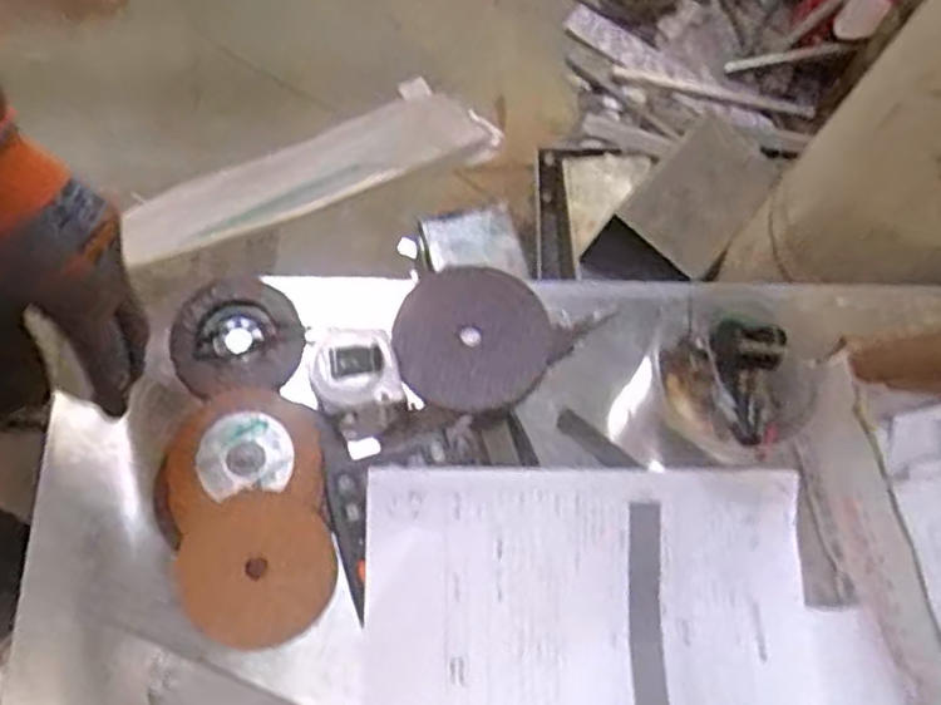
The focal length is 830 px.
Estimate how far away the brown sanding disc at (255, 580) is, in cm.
56.4
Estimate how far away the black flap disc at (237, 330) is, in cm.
61.7
